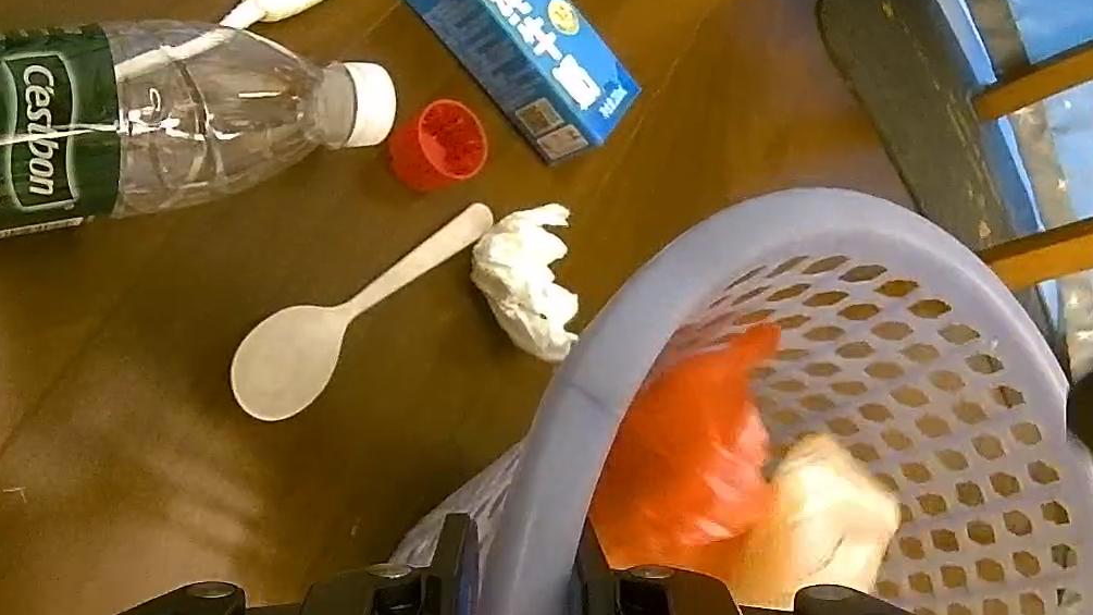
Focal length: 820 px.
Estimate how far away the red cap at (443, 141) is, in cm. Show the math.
Actual size ~ 4.2 cm
Edge pixels: (391, 159), (483, 128)
Size in the image = sqrt((483 - 391)**2 + (159 - 128)**2) = 97 px
Depth = focal length * actual size / size in the image = 820 * 4.2 / 97 = 35.5 cm
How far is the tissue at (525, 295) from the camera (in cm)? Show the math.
Actual size ~ 6.1 cm
Edge pixels: (516, 211), (532, 354)
Size in the image = sqrt((532 - 516)**2 + (354 - 211)**2) = 144 px
Depth = focal length * actual size / size in the image = 820 * 6.1 / 144 = 34.7 cm
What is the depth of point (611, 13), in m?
0.452
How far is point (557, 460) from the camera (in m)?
0.116
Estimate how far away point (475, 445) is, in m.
0.349
